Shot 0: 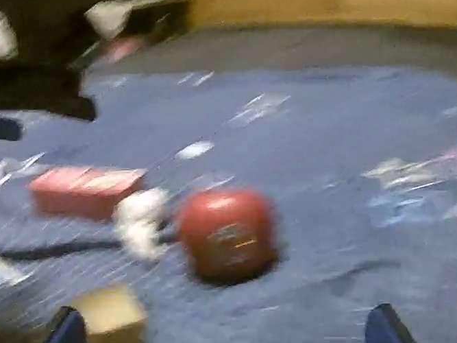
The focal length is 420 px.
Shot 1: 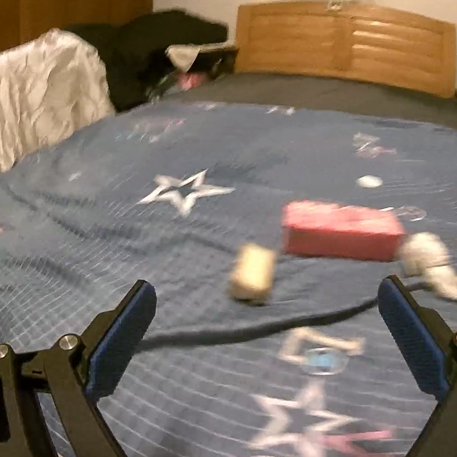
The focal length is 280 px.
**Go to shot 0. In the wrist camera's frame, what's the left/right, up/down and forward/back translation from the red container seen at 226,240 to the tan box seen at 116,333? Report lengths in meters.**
left 0.07 m / down 0.05 m / back 0.07 m

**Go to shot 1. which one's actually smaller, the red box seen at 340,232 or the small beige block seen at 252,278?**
the small beige block

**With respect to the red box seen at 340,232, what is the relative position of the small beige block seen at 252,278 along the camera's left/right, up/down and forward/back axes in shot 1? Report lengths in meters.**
left 0.09 m / down 0.04 m / back 0.04 m

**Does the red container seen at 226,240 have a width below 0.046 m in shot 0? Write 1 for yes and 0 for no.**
0

